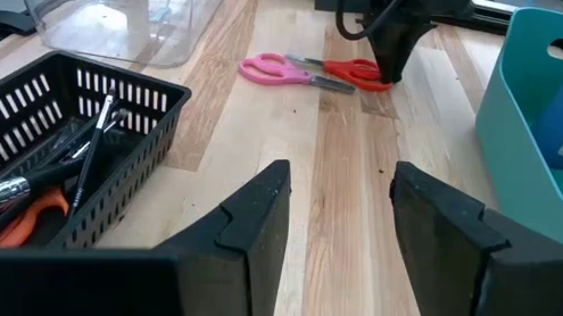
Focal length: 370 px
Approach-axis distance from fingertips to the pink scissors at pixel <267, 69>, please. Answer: 29.2 cm from the fingertips.
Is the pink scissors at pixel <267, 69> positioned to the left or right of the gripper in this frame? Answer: For the pink scissors at pixel <267, 69>, it's left.
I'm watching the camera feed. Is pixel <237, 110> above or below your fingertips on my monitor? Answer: Pixel <237, 110> appears above the fingertips in the photo.
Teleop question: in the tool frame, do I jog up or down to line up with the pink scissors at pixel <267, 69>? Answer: You'd move down.
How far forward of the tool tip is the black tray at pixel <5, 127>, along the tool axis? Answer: 12.4 cm more.
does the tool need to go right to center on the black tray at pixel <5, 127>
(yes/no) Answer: No
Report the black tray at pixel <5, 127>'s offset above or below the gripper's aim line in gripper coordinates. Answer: It's 3.8 cm down.
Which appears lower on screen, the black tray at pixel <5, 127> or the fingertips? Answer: In the picture, the fingertips appear lower than the black tray at pixel <5, 127>.
